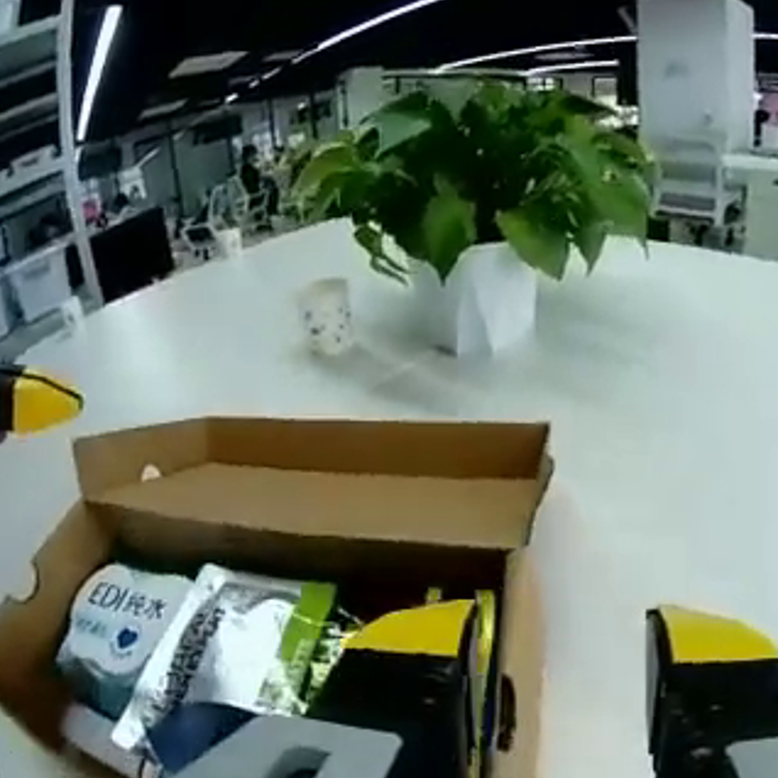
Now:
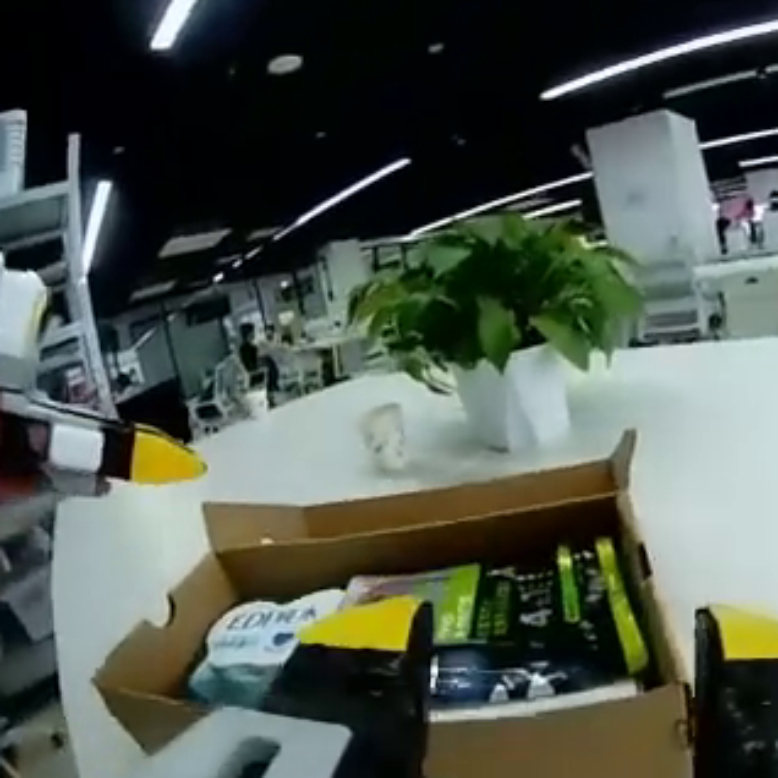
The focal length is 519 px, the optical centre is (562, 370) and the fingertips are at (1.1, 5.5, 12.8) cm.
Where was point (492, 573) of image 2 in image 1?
[347, 607]
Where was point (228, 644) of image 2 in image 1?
[85, 625]
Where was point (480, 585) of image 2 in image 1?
[328, 624]
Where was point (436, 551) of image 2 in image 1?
[294, 559]
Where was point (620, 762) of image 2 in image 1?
out of view
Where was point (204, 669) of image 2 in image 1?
[65, 650]
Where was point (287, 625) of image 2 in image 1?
[134, 618]
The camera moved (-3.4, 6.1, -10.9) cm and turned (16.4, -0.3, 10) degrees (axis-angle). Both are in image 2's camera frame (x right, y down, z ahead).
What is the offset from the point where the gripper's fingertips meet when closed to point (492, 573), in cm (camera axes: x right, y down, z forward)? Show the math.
Same point in image 1: (347, 607)
Lens distortion: too large to triangulate
Depth by eye: about 27.2 cm
Right of the camera: about -3.9 cm
Down from the camera: about 11.4 cm
From the fingertips = (right, down, depth) - fingertips = (-3.9, 11.4, 27.2) - (1.1, 5.5, 12.8) = (-5.0, 5.9, 14.4) cm
Between the fingers? no
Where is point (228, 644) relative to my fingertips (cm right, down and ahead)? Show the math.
Same point in image 1: (85, 625)
Lens distortion: too large to triangulate
Depth by eye: about 22.4 cm
Right of the camera: about -19.4 cm
Down from the camera: about 16.0 cm
From the fingertips = (right, down, depth) - fingertips = (-19.4, 16.0, 22.4) - (1.1, 5.5, 12.8) = (-20.5, 10.5, 9.6) cm
Between the fingers? no
